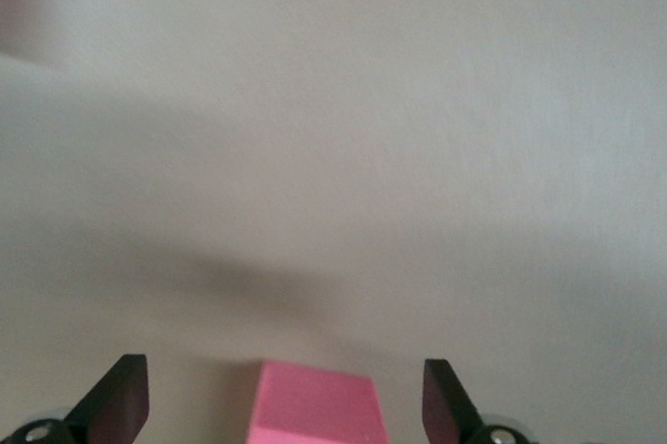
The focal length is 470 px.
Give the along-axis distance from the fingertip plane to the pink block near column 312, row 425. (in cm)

approx. 3.3 centimeters

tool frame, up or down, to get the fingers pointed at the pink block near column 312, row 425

down

